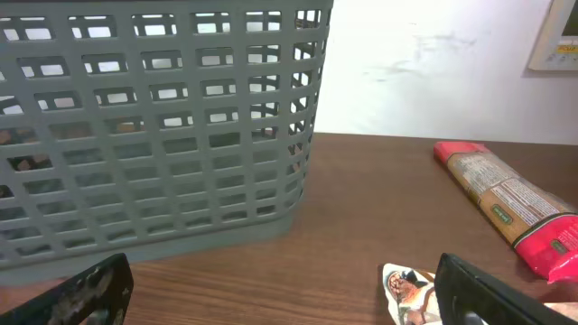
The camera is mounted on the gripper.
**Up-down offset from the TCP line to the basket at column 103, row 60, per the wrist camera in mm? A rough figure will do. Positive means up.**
+53

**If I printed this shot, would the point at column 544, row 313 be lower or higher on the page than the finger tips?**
lower

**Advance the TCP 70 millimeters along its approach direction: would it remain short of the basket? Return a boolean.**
true

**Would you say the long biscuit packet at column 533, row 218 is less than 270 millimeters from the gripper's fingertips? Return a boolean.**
false

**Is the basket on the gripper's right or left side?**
left

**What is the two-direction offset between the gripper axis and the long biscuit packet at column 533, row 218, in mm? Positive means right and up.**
(+273, -120)

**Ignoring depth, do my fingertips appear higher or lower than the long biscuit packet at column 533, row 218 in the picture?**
lower

